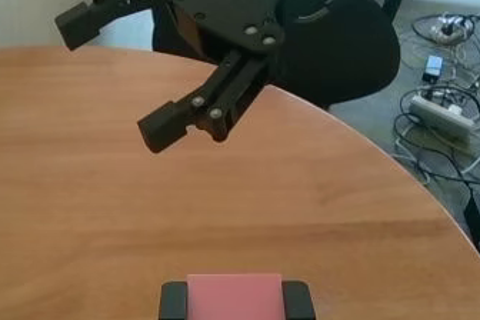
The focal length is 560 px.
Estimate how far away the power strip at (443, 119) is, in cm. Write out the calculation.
True size ≈ 17.9 cm
Edge pixels: (410, 103), (469, 132)
Size in the image = √((469 − 410)² + (132 − 103)²) = 66 px
Depth = focal length × true size ÷ size in the image = 560 × 17.9 ÷ 66 = 151.9 cm
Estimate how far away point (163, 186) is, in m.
0.384
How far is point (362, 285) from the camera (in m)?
0.326
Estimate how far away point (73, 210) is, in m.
0.366
